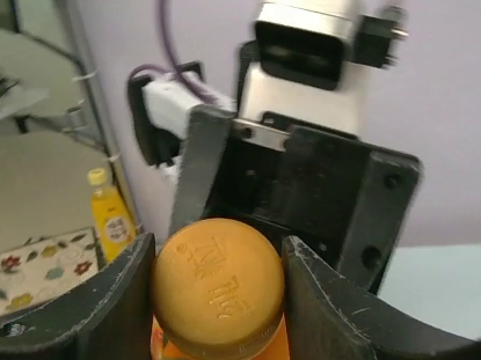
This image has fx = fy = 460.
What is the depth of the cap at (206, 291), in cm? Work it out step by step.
Physical size ≈ 3.6 cm
Endpoints: (152, 291), (283, 291)
Size in pixels = 283 - 152 = 131 px
Distance = focal length × physical size / size in pixels = 460 × 3.6 / 131 = 12.6 cm
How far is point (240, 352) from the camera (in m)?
0.124
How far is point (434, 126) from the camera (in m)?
0.763
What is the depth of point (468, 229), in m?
0.861
